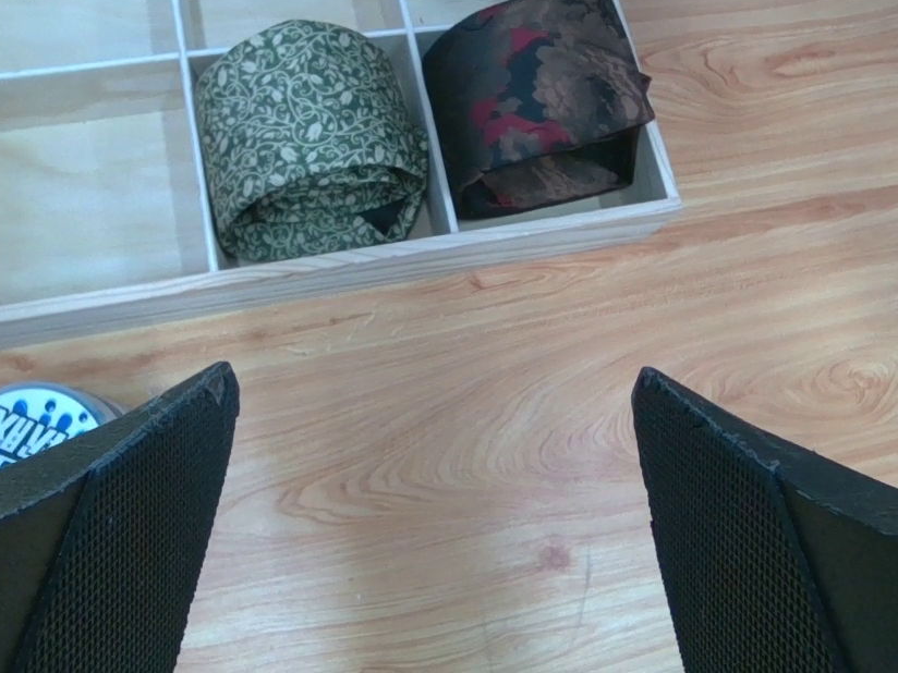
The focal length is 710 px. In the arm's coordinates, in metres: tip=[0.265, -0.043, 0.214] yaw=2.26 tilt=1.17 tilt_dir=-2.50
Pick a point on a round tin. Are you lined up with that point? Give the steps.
Round tin: pixel (9, 425)
Going straight down, the gripper lands at: (386, 446)
Gap right in the picture ≈ -0.144 m
Gap up in the picture ≈ 0.000 m
Picture right, in the arm's axes = (cos(yaw), sin(yaw)) = (cos(2.26), sin(2.26)) = (-0.636, 0.772)
Picture up, in the arm's axes = (-sin(yaw), cos(yaw)) = (-0.772, -0.636)
Move = gap right × picture right + gap up × picture up = -0.144 × (-0.636, 0.772) + 0.000 × (-0.772, -0.636) = (0.092, -0.111) m
Goal = tip + move = (0.265, -0.043) + (0.092, -0.111) = (0.357, -0.154) m
Length of the move = √(0.092² + (-0.111)²) = 0.144 m
Lined up (within 0.02 m)? 0.144 ≥ 0.02, so no
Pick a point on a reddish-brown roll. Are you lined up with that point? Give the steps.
Reddish-brown roll: pixel (536, 94)
Going straight down, the gripper lands at: (386, 446)
Gap right in the picture ≈ 0.056 m
Gap up in the picture ≈ 0.142 m
Picture right, in the arm's axes = (cos(yaw), sin(yaw)) = (cos(2.26), sin(2.26)) = (-0.636, 0.772)
Picture up, in the arm's axes = (-sin(yaw), cos(yaw)) = (-0.772, -0.636)
Move = gap right × picture right + gap up × picture up = 0.056 × (-0.636, 0.772) + 0.142 × (-0.772, -0.636) = (-0.145, -0.047) m
Goal = tip + move = (0.265, -0.043) + (-0.145, -0.047) = (0.120, -0.090) m
Length of the move = √((-0.145)² + (-0.047)²) = 0.152 m
Lined up (within 0.02 m)? 0.152 ≥ 0.02, so no
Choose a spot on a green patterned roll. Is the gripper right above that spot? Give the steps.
Green patterned roll: pixel (307, 135)
Going straight down, the gripper lands at: (386, 446)
Gap right in the picture ≈ -0.040 m
Gap up in the picture ≈ 0.116 m
Picture right, in the arm's axes = (cos(yaw), sin(yaw)) = (cos(2.26), sin(2.26)) = (-0.636, 0.772)
Picture up, in the arm's axes = (-sin(yaw), cos(yaw)) = (-0.772, -0.636)
Move = gap right × picture right + gap up × picture up = -0.040 × (-0.636, 0.772) + 0.116 × (-0.772, -0.636) = (-0.064, -0.105) m
Goal = tip + move = (0.265, -0.043) + (-0.064, -0.105) = (0.201, -0.148) m
Length of the move = √((-0.064)² + (-0.105)²) = 0.123 m
Lined up (within 0.02 m)? 0.123 ≥ 0.02, so no
